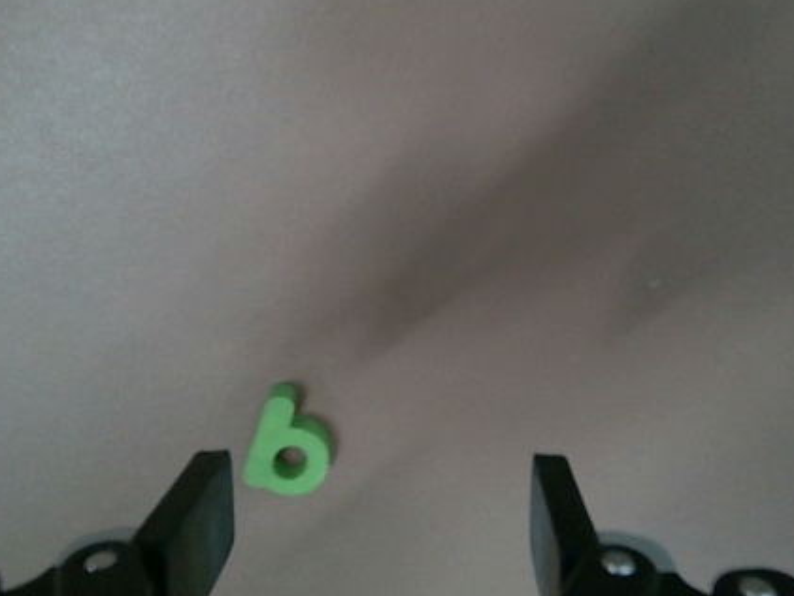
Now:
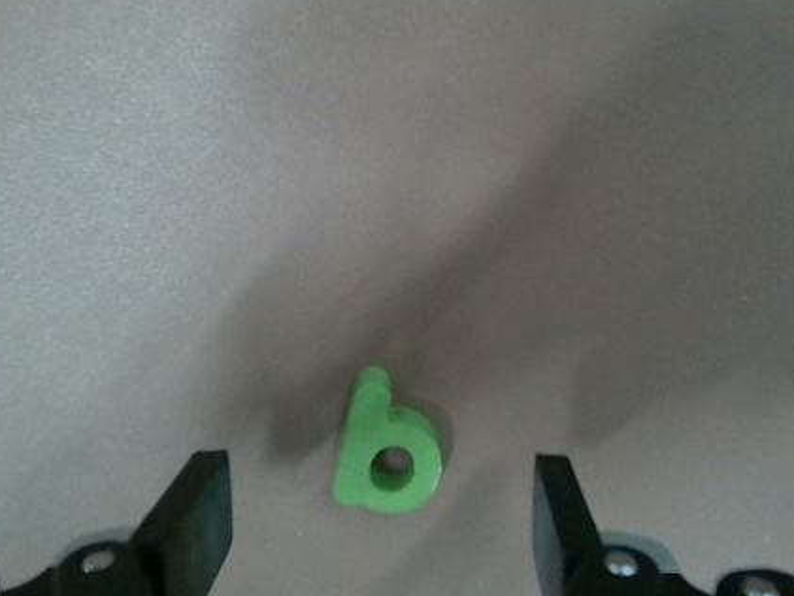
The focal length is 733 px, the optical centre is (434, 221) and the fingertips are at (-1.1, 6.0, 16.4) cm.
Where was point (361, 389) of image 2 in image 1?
[271, 401]
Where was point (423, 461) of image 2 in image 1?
[315, 458]
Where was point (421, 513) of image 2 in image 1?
[310, 497]
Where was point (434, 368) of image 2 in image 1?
[332, 386]
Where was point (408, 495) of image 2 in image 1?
[301, 482]
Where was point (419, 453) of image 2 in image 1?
[312, 452]
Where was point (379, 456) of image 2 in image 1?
[281, 452]
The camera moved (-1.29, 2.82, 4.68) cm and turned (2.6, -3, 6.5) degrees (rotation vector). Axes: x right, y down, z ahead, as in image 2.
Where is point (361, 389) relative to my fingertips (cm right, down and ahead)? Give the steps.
Match in image 1: (271, 401)
Lens distortion: small
Without the rotation = (271, 401) rotated by (-2.6, 3, -6.5) degrees = (332, 450)
Disparity in y = 450 - 389 = 61 px
Pixels from centre = 450 - 221 = 229 px
Depth = (focal length · move down - pixels from centre · move ahead) / disparity = (733 · 2.82 - 229 · 4.68) / 61 = (2067.06 - 1071.72) / 61 = 995.34 / 61 = 16.3 cm
Right of the camera = (x - centre x) · depth / focal length = (361 - 434) · 16.3 / 733 = -1.6 cm
Down from the camera = (y - centre y) · depth / focal length = (389 - 221) · 16.3 / 733 = 3.7 cm
From the fingertips = (right, down, depth) - fingertips = (-1.6, 3.7, 16.3) - (-1.1, 6.0, 16.4) = (-0.5, -2.3, -0.1) cm
Between the fingers? no
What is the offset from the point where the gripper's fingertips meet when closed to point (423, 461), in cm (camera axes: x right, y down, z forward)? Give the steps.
Match in image 1: (315, 458)
Lens distortion: small
Without the rotation = (315, 458) rotated by (-2.6, 3, -6.5) degrees = (382, 504)
Disparity in y = 504 - 461 = 43 px
Pixels from centre = 504 - 221 = 283 px
Depth = (focal length · move down - pixels from centre · move ahead) / disparity = (733 · 2.82 - 283 · 4.68) / 43 = (2067.06 - 1324.44) / 43 = 742.62 / 43 = 17.3 cm
Right of the camera = (x - centre x) · depth / focal length = (423 - 434) · 17.3 / 733 = -0.3 cm
Down from the camera = (y - centre y) · depth / focal length = (461 - 221) · 17.3 / 733 = 5.7 cm
From the fingertips = (right, down, depth) - fingertips = (-0.3, 5.7, 17.3) - (-1.1, 6.0, 16.4) = (0.8, -0.3, 0.9) cm
Between the fingers? maybe
